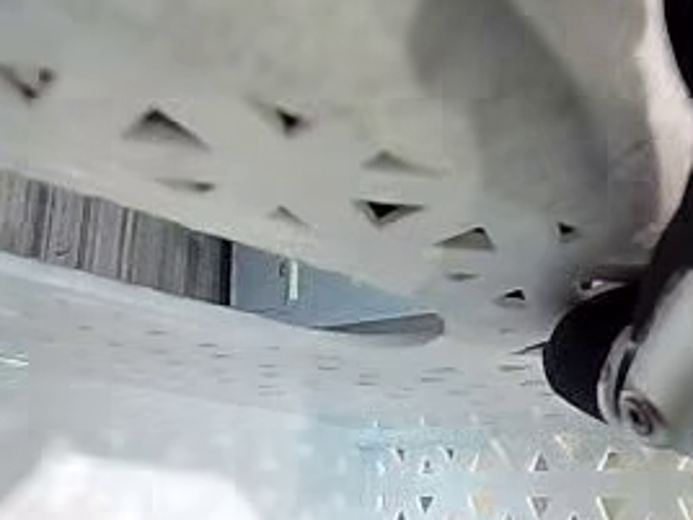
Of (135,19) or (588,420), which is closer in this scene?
(135,19)

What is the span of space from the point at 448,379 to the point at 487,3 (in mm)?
137

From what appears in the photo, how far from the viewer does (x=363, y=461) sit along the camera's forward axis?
26.6cm

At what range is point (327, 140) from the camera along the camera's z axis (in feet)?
0.240

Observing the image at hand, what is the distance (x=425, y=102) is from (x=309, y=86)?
1.0cm

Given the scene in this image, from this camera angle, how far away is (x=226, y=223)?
0.084 metres

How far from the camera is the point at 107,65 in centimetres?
6.5

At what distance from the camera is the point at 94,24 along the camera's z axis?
62mm

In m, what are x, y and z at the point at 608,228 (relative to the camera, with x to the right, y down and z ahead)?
(0.028, -0.003, 0.085)

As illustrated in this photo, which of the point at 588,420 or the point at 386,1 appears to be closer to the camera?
the point at 386,1

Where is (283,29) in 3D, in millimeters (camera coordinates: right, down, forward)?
(-5, -17, 63)

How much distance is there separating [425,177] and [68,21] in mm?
33

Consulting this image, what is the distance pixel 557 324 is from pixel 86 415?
0.161 m

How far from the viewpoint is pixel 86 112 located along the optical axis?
0.069 meters

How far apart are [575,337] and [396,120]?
0.128 feet

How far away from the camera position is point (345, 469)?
26.2 cm

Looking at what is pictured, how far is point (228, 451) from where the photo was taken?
244mm

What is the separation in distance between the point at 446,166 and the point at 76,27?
3.3 centimetres

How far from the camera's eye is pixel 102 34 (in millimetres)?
62

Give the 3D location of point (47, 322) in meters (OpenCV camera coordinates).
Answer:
(-0.060, 0.013, 0.162)

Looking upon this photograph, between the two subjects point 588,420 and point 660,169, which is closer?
point 660,169
